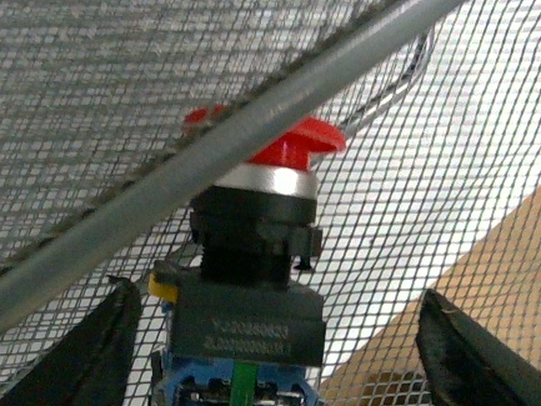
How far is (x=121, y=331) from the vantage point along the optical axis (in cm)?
8.3

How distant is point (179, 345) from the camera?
0.304ft

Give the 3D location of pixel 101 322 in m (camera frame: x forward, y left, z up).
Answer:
(0.082, 0.028, -0.020)

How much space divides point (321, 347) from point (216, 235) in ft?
0.10

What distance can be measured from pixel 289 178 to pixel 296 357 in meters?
0.03

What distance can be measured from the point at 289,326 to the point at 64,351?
0.134 feet

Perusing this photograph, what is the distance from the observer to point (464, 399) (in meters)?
0.09

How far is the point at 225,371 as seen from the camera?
0.10 metres

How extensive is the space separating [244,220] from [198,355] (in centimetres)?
2.7

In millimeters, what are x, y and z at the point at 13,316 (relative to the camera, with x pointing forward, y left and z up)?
(81, 43, -19)

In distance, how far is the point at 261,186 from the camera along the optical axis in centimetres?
9.9

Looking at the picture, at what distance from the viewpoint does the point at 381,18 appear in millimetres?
70

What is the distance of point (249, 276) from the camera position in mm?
99

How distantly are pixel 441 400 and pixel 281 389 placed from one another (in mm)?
29

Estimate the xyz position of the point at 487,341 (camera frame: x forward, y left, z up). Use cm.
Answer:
(8.6, -3.6, -2.3)

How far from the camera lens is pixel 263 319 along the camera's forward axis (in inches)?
3.75

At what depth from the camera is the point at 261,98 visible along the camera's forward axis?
0.07 meters
